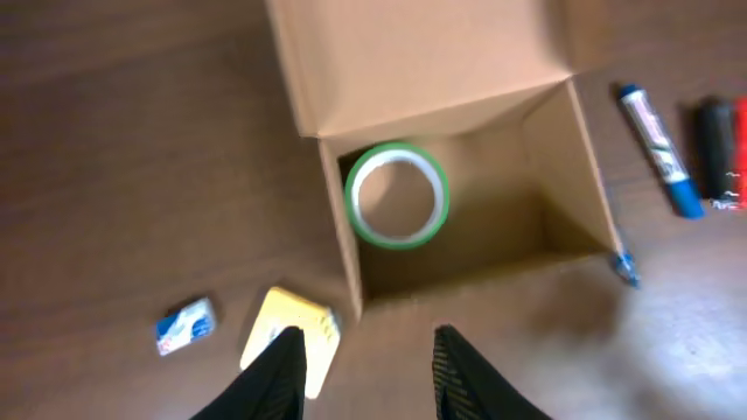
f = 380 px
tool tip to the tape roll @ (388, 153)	247 mm
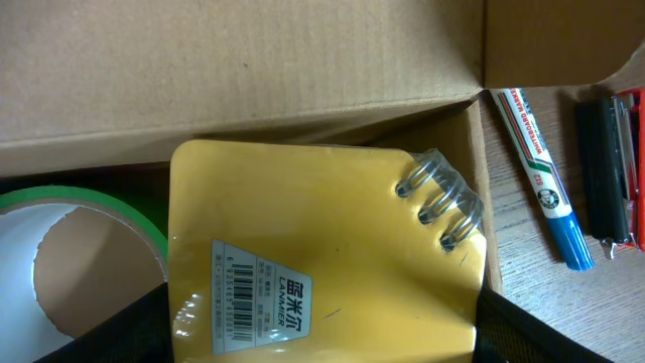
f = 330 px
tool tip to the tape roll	137 mm
